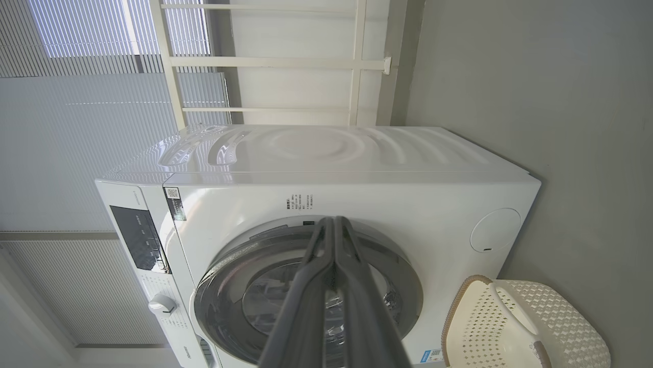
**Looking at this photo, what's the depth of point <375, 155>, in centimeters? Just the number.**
50.9

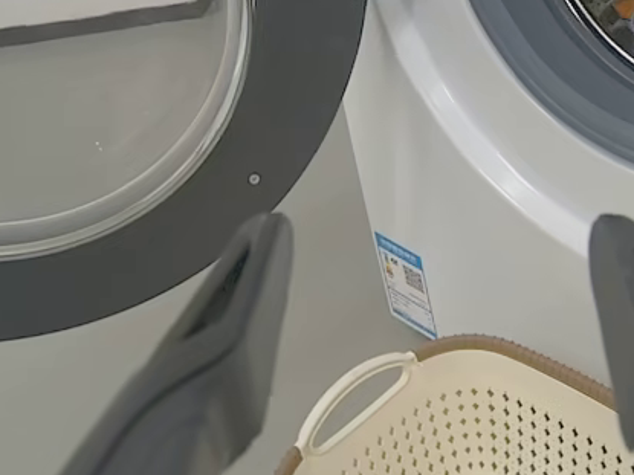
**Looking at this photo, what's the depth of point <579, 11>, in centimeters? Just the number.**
47.9

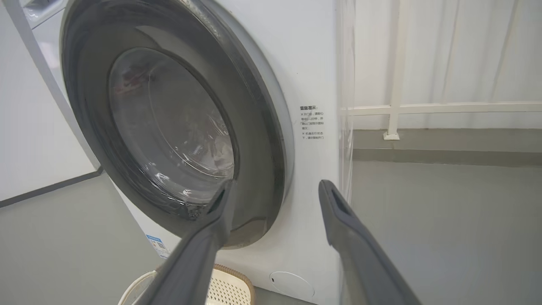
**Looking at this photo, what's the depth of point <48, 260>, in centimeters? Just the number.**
72.2

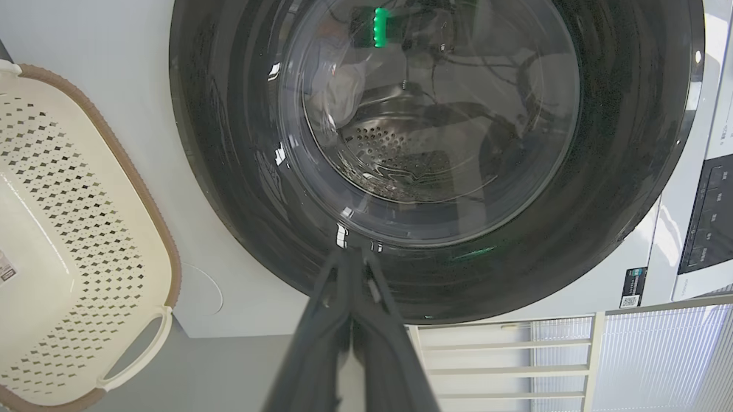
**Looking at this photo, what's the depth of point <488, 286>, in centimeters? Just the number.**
38.5

